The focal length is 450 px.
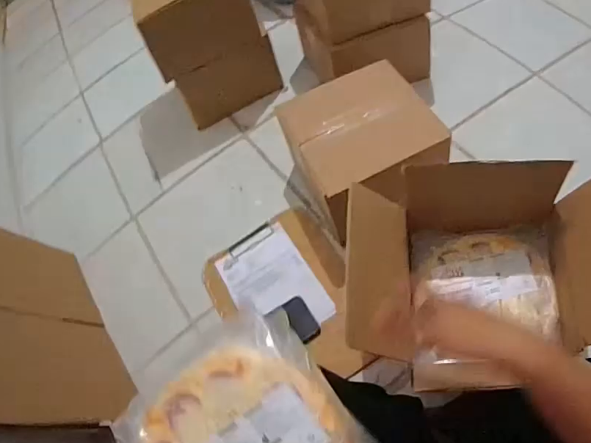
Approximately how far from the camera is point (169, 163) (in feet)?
3.266

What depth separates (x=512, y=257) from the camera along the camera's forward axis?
0.596m

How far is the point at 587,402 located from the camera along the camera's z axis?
25.5cm

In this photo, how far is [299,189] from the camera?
0.885 meters

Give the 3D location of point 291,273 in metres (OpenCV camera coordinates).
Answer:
(-0.008, 0.090, 0.789)

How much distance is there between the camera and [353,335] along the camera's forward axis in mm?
478

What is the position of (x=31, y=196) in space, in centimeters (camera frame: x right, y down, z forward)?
(-71.6, -7.9, 105.7)

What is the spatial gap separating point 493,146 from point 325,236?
0.392 m

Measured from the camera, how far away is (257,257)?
2.674ft

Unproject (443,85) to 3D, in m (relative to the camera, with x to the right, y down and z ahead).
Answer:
(0.308, -0.301, 0.917)

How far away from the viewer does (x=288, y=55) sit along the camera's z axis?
1.092 meters

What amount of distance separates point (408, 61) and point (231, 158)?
42.0 centimetres

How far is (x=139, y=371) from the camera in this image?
2.499 ft

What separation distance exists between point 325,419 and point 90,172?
907 mm

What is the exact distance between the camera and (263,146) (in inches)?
37.63

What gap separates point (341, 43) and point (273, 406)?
2.307 ft
